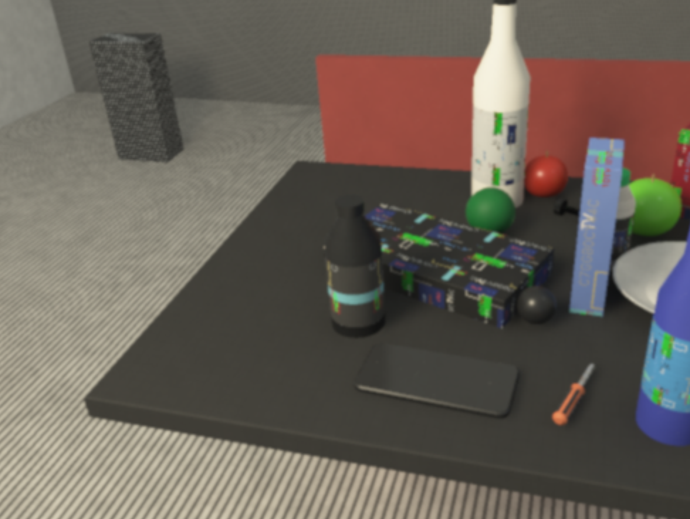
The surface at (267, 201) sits 1129 mm from the camera.
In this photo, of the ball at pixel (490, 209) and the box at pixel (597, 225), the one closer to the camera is the box.
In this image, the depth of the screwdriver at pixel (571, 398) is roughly 676 mm.
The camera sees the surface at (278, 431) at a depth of 693 mm.
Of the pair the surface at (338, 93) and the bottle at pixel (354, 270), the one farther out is the surface at (338, 93).
